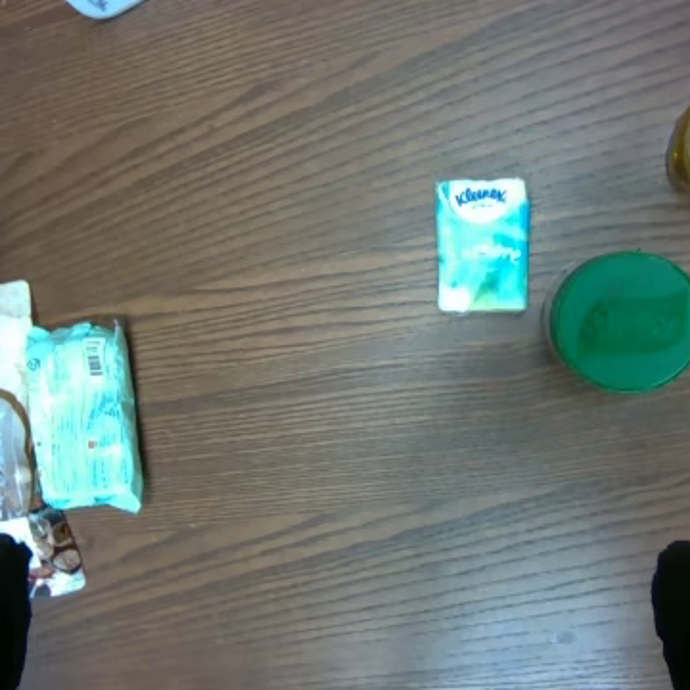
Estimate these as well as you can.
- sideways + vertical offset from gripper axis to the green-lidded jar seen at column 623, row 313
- The alignment correction needed for the green-lidded jar seen at column 623, row 313 in the end effector's frame is 12.1 centimeters to the right and 3.4 centimeters down.
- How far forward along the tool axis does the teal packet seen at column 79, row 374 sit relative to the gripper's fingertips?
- 29.8 centimeters from the fingertips.
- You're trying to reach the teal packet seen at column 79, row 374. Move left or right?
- The teal packet seen at column 79, row 374? left.
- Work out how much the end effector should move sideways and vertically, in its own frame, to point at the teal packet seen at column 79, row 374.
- To center the teal packet seen at column 79, row 374 on the tool axis, the gripper moves 18.9 centimeters to the left and 12.2 centimeters down.
